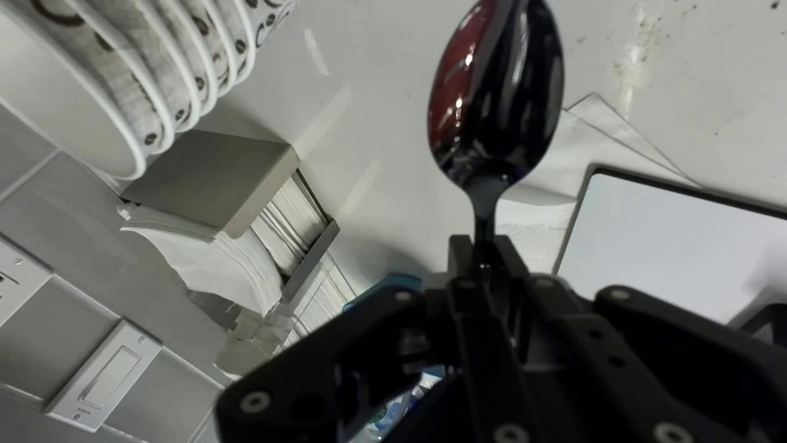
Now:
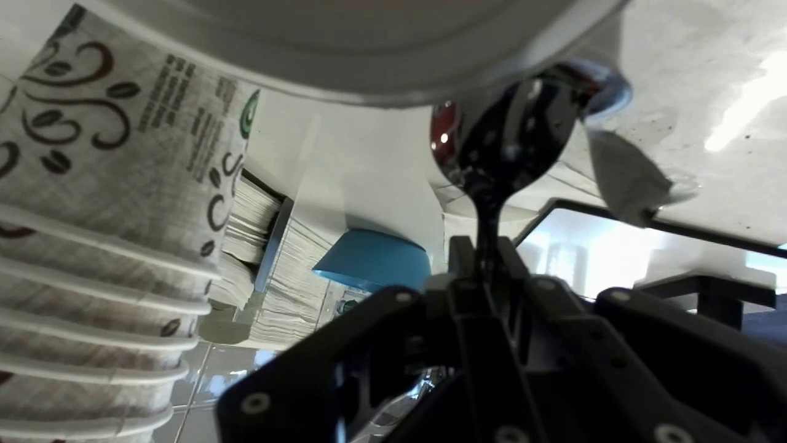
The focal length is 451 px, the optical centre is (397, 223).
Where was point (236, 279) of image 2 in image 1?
[266, 275]
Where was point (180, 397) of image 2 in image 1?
[171, 442]
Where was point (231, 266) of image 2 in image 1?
[265, 259]
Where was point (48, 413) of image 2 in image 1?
out of view
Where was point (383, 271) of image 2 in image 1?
hidden
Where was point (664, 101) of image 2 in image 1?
out of view
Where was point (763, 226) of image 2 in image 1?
out of view
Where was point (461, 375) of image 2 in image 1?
on the gripper
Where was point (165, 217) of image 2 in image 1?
out of view
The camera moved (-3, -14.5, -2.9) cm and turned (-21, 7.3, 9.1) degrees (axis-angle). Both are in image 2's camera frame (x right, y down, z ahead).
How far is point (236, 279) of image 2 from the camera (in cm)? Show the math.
Same point in image 1: (266, 275)
Lens distortion: small
Without the rotation = (266, 275) rotated by (21, -7.3, -9.1) degrees = (195, 133)
Shift in y = 133 - 279 = -146 px
Pixels from centre = 133 - 223 = -90 px
Depth = (focal length * move down - pixels from centre * move ahead) / shift = (451 * (-14.5) - (-90) * (-2.9)) / (-146) = (-6539.5 - 261) / (-146) = -6800.5 / (-146) = 46.6 cm
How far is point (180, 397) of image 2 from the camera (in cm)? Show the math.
Same point in image 1: (171, 442)
Lens distortion: small
Without the rotation = (171, 442) rotated by (21, -7.3, -9.1) degrees = (149, 304)
Shift in y = 304 - 397 = -93 px
Pixels from centre = 304 - 223 = 81 px
Depth = (focal length * move down - pixels from centre * move ahead) / shift = (451 * (-14.5) - 81 * (-2.9)) / (-93) = (-6539.5 - (-234.9)) / (-93) = -6304.6 / (-93) = 67.8 cm
